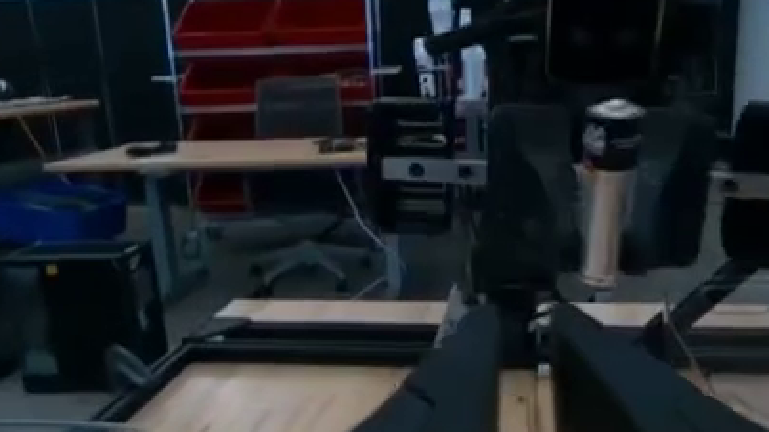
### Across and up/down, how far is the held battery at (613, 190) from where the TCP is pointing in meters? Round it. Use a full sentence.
Getting the TCP in line with the held battery at (613, 190) takes 0.03 m right and 0.01 m up.

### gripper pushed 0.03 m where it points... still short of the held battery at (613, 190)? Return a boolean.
True

